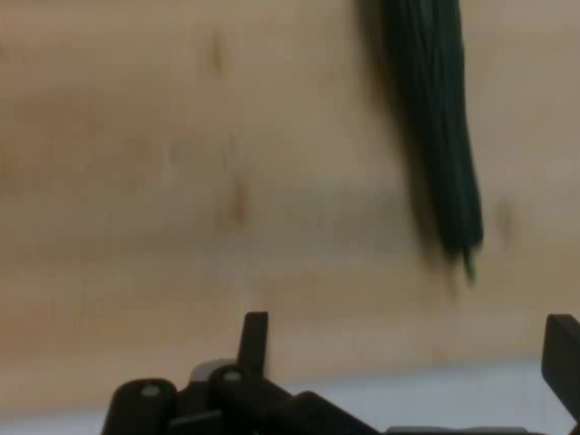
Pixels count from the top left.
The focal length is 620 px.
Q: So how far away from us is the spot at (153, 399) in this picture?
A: Somewhere near 11.9cm.
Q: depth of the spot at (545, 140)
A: That's 28.9cm.
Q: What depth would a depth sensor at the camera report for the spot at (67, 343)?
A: The spot at (67, 343) sits about 28.0cm away.
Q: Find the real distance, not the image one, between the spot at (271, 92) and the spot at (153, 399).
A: 19.9cm
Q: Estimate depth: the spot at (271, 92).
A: I'd estimate 29.4cm.
